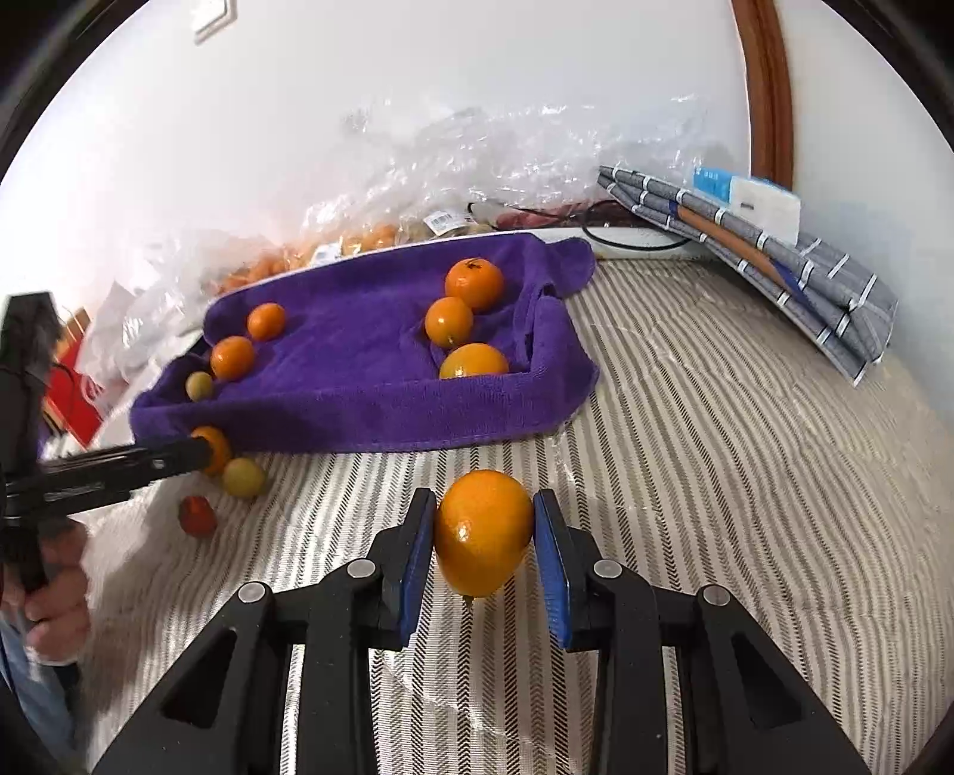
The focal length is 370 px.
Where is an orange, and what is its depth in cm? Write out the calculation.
Position in the image: (483, 531)
Opposite edges: (435, 520), (528, 547)
Size in the image = √((528 − 435)² + (547 − 520)²) = 97 px
Actual size ≈ 2.8 cm
Distance = focal length × actual size ÷ size in the image = 370 × 2.8 ÷ 97 = 10.7 cm
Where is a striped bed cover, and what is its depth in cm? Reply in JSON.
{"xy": [716, 448], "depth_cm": 15.4}
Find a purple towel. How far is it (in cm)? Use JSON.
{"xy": [358, 370], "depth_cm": 23.7}
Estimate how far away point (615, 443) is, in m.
0.168
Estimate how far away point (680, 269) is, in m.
0.298
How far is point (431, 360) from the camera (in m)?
0.223
